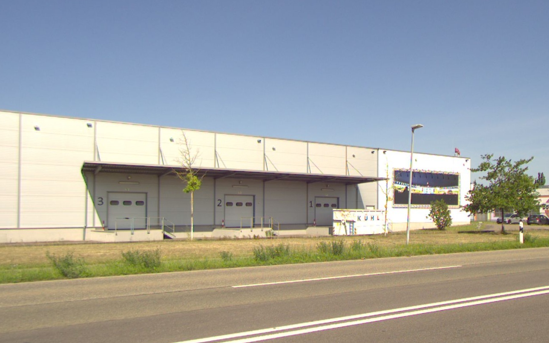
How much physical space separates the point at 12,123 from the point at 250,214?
20.2 metres

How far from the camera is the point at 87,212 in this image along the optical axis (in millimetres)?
34275

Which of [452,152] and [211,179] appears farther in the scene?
[452,152]

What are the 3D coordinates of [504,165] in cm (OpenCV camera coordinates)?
(1821, -44, 3220)

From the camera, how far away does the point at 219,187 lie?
39.3 m

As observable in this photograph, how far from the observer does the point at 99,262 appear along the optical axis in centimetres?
1092

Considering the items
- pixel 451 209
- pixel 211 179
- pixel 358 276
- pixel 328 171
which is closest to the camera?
pixel 358 276

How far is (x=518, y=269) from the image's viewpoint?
918 cm

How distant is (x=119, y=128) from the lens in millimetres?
35819

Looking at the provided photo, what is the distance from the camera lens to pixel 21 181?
32448 millimetres

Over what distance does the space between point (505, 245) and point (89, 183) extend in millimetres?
30182

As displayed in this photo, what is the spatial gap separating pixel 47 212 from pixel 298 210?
72.7 feet

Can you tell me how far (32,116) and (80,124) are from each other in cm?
324

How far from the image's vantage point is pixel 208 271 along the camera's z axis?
10092mm

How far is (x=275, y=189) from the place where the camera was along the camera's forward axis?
4201 centimetres

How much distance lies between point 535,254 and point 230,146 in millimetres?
30306

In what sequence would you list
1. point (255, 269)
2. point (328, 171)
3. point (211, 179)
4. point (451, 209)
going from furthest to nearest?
1. point (451, 209)
2. point (328, 171)
3. point (211, 179)
4. point (255, 269)

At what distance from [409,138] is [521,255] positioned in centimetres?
810

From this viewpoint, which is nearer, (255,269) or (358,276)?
(358,276)

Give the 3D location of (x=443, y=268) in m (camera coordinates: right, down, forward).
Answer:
(4.05, 2.23, 9.68)

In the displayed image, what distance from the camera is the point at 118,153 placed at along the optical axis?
3564 cm

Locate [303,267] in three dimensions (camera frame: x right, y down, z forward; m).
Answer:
(0.71, 2.26, 10.10)

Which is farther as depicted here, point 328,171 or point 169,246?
point 328,171
